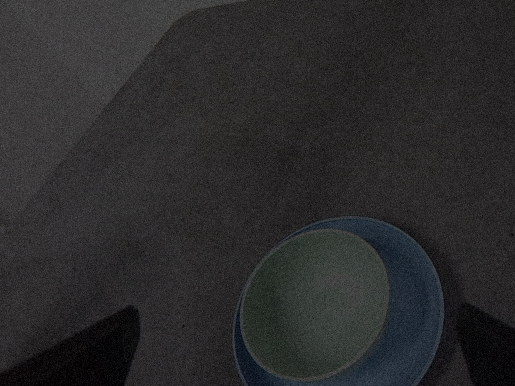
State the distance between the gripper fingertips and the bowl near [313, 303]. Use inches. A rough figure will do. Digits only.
12

